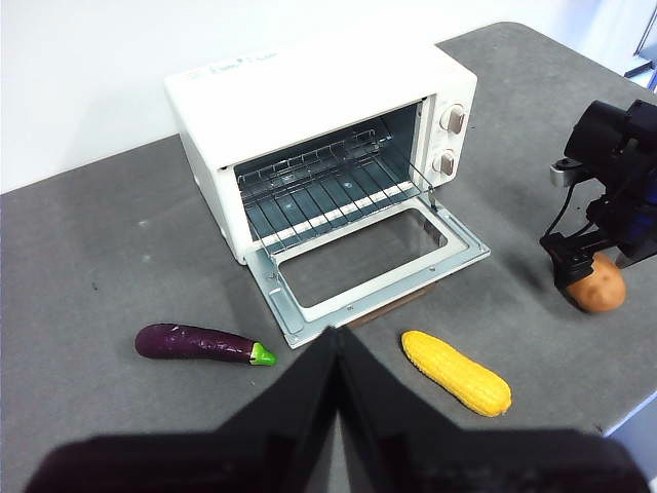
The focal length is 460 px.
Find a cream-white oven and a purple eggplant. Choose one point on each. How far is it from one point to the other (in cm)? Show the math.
Cream-white oven: at (309, 92), depth ≈ 57.6 cm
Purple eggplant: at (199, 343), depth ≈ 55.3 cm
Difference across the image ≈ 33.1 cm
Depth difference = 57.6 - 55.3 = 2.3 cm
Distance = √(difference across the image² + depth difference²) = √(33.1² + 2.3²) = 33.2 cm
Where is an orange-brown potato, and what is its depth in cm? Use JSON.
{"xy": [598, 289], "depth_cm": 56.7}
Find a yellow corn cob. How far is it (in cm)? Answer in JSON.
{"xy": [455, 373], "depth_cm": 51.6}
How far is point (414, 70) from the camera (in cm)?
59.8
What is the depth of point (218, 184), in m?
0.52
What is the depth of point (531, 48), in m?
1.02
